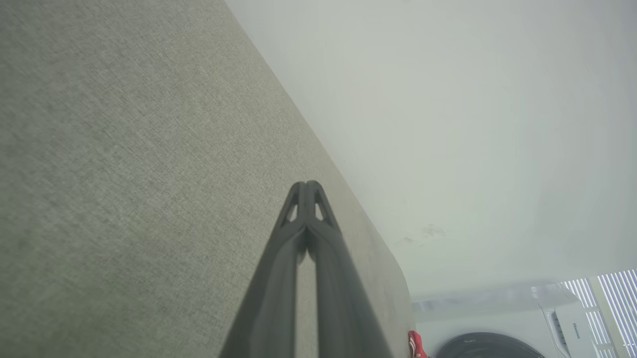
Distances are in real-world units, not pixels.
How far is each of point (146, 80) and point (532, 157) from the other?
884 millimetres

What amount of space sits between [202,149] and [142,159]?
52 millimetres

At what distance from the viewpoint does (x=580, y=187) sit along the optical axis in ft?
2.27

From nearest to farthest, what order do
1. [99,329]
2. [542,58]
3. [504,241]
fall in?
1. [99,329]
2. [542,58]
3. [504,241]

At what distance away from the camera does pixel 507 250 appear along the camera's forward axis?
907 millimetres

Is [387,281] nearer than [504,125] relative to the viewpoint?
Yes

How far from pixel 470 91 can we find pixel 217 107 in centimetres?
59.7

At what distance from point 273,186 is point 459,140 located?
1.958ft

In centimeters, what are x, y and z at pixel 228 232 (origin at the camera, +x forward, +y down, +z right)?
(20.3, 5.2, -7.2)

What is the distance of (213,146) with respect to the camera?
222 millimetres

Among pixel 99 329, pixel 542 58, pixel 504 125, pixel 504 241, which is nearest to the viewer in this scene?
pixel 99 329

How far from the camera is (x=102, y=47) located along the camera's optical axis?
0.17m

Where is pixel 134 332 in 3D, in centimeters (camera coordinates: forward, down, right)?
(13.1, 9.1, -10.0)

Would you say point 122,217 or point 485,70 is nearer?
point 122,217

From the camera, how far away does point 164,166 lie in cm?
17.5

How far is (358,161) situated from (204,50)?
552 mm

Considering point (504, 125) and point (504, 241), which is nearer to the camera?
point (504, 125)

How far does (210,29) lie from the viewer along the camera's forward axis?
0.29 metres

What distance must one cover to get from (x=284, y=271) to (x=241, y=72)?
11.98 inches

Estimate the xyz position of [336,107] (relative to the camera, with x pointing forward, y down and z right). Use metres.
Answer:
(0.654, -0.167, 0.055)

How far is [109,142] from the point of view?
149mm

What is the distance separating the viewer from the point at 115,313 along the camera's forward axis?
126 mm

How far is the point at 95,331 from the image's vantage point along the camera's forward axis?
0.12 meters
